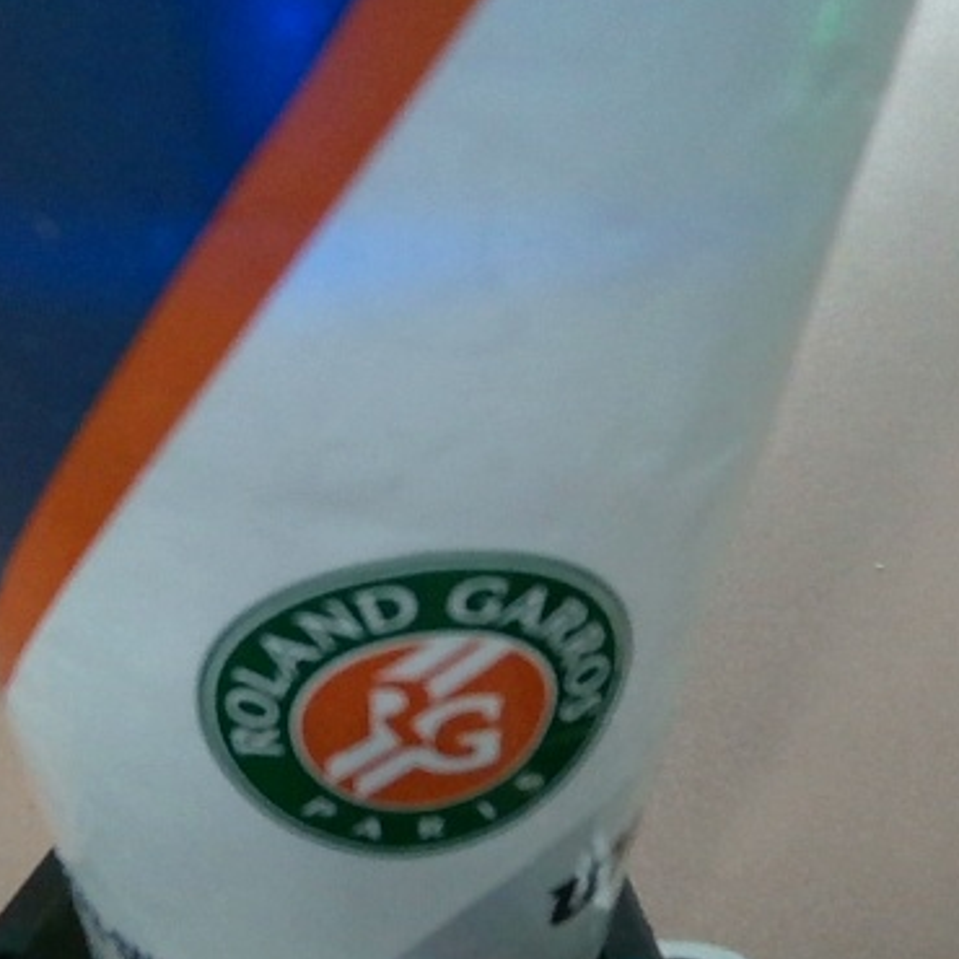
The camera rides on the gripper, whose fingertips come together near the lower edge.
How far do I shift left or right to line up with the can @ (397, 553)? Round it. right: 1 centimetre
